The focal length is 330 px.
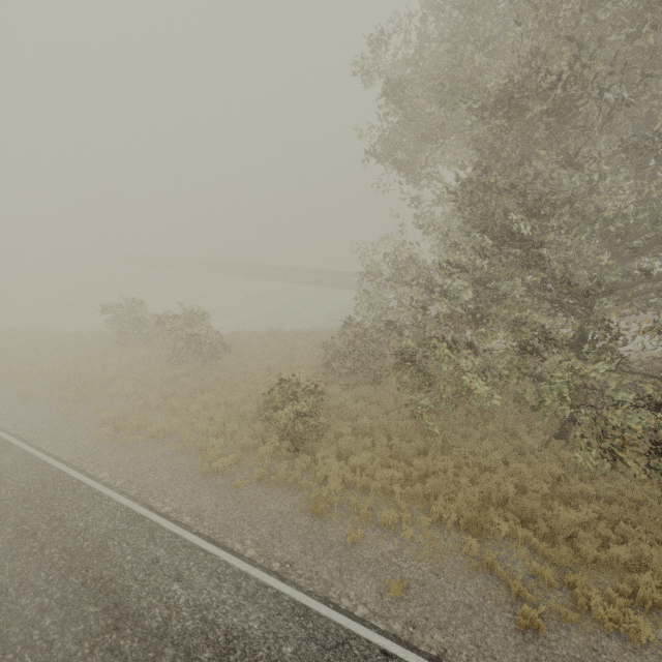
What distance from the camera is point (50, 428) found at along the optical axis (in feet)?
42.7

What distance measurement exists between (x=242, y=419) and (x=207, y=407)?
2.02 meters

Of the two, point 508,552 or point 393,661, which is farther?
point 508,552

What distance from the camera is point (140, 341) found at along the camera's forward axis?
21.1 metres

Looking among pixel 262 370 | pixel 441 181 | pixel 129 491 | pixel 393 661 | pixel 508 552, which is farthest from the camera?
pixel 262 370

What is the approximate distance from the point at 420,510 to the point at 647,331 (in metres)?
7.01

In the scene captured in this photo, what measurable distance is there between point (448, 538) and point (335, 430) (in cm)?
516

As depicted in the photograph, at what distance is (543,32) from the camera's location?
784cm

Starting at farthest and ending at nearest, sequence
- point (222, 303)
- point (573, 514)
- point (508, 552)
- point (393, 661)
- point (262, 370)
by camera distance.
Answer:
point (222, 303) > point (262, 370) > point (573, 514) > point (508, 552) > point (393, 661)

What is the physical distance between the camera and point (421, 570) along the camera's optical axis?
784cm

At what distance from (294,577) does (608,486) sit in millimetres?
9718

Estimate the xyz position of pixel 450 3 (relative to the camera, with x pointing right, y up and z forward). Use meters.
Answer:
(3.36, 9.21, 9.31)

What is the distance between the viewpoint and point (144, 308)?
20422mm

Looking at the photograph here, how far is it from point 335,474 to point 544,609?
591 centimetres

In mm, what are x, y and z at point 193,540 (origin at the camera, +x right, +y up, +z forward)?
(-3487, -5329, 8422)

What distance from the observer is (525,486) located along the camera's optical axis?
1019 centimetres

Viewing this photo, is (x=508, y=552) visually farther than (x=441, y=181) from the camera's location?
No

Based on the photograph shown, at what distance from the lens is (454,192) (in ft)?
26.7

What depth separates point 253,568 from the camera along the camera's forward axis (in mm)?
7770

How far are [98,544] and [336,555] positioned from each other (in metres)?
5.94

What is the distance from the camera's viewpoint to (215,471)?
10844 mm

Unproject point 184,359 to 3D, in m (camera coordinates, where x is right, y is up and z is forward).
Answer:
(-8.27, -1.61, 18.70)

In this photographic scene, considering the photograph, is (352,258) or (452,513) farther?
(352,258)
